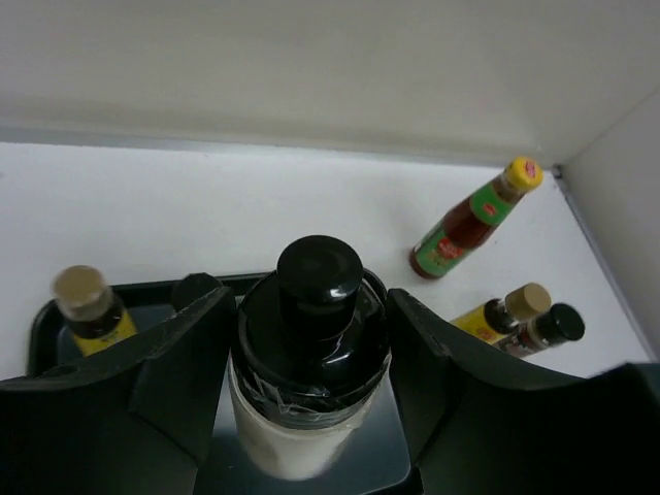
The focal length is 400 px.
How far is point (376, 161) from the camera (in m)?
0.58
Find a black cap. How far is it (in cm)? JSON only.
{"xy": [320, 268], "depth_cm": 10.9}
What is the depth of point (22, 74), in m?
0.41
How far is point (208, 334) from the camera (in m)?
0.11
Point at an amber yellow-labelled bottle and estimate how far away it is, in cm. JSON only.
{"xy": [99, 322], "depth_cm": 26.4}
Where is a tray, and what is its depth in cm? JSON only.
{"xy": [374, 464], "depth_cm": 38.5}
